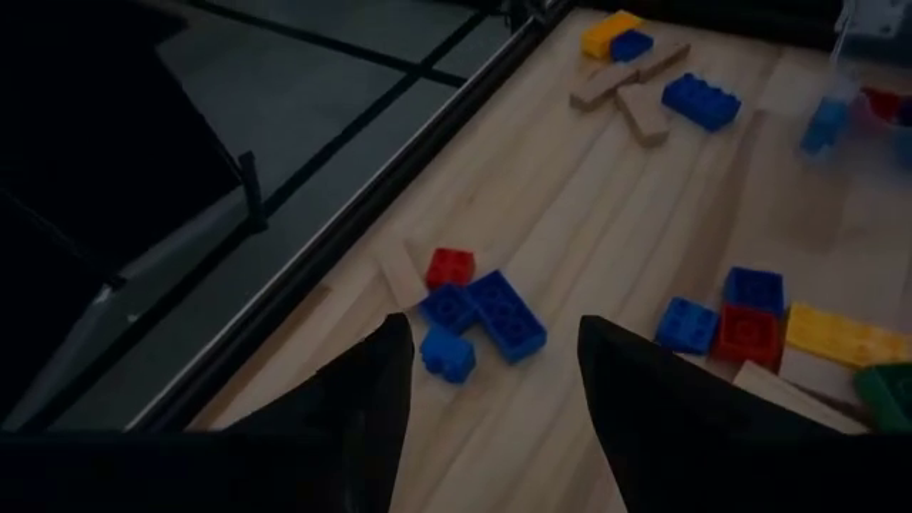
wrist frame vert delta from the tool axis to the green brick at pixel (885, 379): 9.7 centimetres down
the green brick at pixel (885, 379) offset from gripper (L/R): 23.2 centimetres to the right
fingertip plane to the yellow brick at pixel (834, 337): 16.5 centimetres
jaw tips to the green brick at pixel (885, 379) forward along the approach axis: 12.5 centimetres
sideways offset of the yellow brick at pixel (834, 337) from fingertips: 23.2 centimetres to the right
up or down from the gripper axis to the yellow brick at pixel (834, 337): down
